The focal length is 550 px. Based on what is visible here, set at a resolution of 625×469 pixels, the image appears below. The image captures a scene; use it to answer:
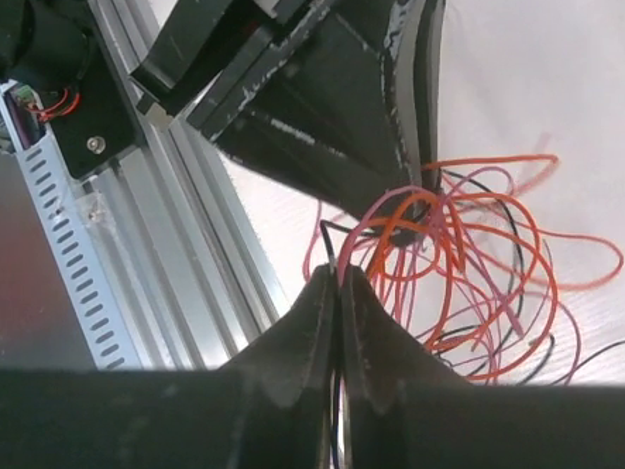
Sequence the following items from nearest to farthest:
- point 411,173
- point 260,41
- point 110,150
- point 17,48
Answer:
point 260,41, point 411,173, point 17,48, point 110,150

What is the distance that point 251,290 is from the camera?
15.94 inches

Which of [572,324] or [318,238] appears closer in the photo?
[572,324]

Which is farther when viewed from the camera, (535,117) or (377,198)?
(535,117)

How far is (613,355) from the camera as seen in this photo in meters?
0.328

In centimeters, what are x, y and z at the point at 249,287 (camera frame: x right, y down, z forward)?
(-4.4, 3.7, 40.6)

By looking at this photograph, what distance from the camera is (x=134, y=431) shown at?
1.30 inches

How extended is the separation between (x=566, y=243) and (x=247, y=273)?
0.217 m

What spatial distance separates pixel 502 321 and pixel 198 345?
217 mm

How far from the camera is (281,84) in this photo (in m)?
0.153

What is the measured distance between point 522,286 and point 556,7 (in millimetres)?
179

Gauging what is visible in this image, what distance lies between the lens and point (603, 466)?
3.0 cm

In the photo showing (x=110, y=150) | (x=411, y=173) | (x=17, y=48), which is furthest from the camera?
(x=110, y=150)

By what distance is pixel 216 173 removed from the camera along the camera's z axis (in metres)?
0.415

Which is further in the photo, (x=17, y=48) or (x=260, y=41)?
(x=17, y=48)

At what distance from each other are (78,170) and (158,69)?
335 mm

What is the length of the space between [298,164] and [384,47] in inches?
1.93

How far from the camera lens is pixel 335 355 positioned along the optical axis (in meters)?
0.097

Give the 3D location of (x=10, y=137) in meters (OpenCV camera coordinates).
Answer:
(-0.257, -0.083, 0.485)

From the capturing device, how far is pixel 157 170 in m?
0.432

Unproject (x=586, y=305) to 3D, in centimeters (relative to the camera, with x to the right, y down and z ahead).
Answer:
(16.9, 4.3, 33.3)

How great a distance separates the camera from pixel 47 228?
464 mm

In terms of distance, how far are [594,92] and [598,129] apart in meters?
0.023
